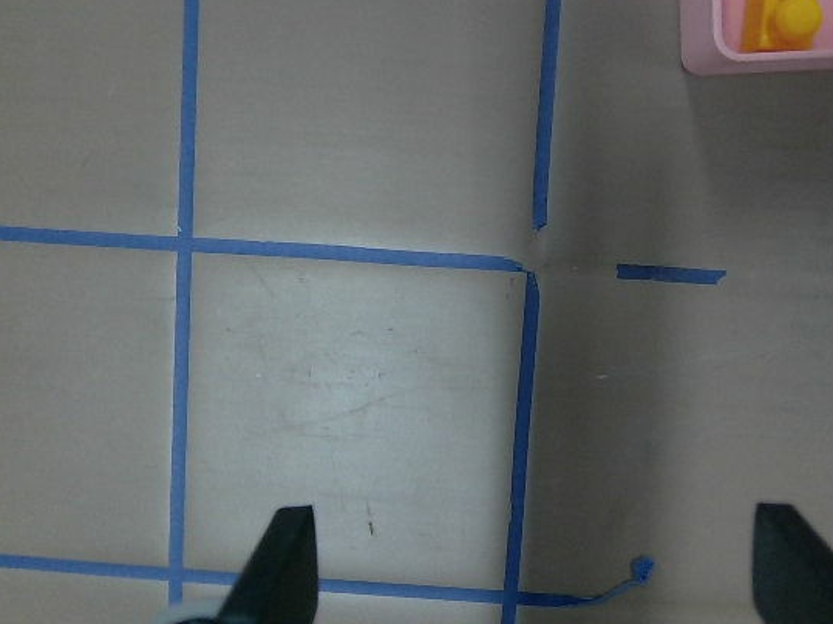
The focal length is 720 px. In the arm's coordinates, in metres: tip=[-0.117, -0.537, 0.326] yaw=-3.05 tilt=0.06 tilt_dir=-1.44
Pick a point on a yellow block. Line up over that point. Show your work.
Yellow block: at (782, 20)
Where the gripper would land: (506, 315)
Offset right in the picture ≈ 0.163 m
Offset up in the picture ≈ 0.179 m
Picture right, in the arm's axes = (cos(yaw), sin(yaw)) = (cos(-3.05), sin(-3.05)) = (-0.996, -0.091)
Picture up, in the arm's axes = (-sin(yaw), cos(yaw)) = (0.091, -0.996)
Move = offset right × picture right + offset up × picture up = 0.163 × (-0.996, -0.091) + 0.179 × (0.091, -0.996) = (-0.146, -0.193) m
Target = tip + move = (-0.117, -0.537) + (-0.146, -0.193) = (-0.263, -0.730) m
Distance to move = √((-0.146)² + (-0.193)²) = 0.242 m
Lined up to begin with (within 0.02 m)? 0.242 ≥ 0.02, so no
